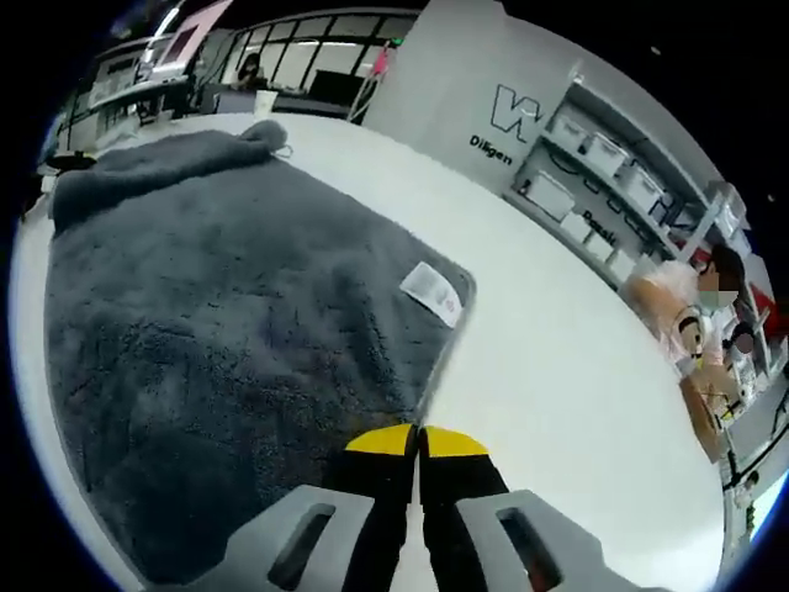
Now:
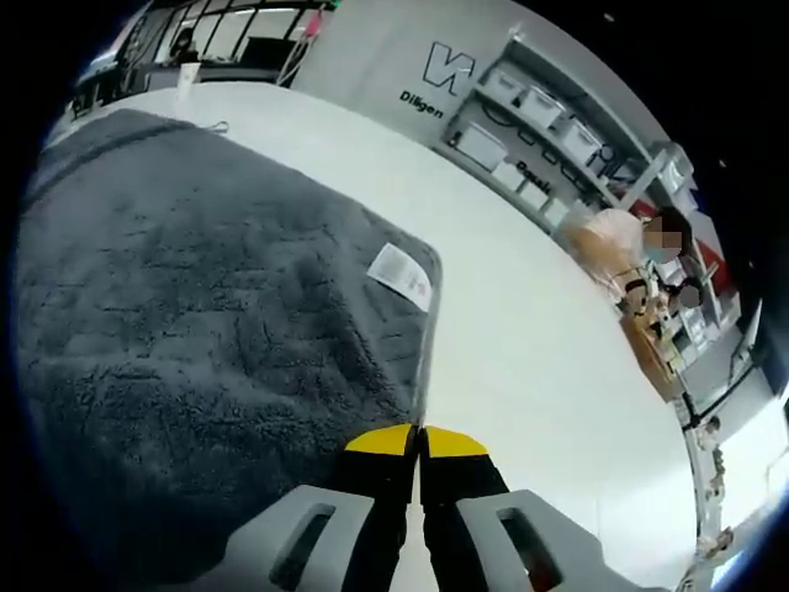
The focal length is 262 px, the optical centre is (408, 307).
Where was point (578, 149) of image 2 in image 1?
[642, 198]
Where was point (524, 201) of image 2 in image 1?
[589, 253]
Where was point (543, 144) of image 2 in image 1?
[607, 192]
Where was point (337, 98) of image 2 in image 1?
[407, 139]
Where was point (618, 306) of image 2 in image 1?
[676, 364]
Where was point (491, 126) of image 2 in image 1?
[558, 174]
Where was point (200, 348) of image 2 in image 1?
moved
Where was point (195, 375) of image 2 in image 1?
moved
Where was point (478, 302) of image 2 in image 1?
[581, 392]
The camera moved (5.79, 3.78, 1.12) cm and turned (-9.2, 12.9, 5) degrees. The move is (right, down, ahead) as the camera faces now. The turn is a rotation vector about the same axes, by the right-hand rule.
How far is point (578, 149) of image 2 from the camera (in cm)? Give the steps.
Same point in image 1: (642, 198)
Lens distortion: too large to triangulate
Estimated depth ≈ 136.7 cm
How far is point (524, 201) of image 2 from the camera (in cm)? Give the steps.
Same point in image 1: (589, 253)
Lens distortion: too large to triangulate
Estimated depth ≈ 187.7 cm
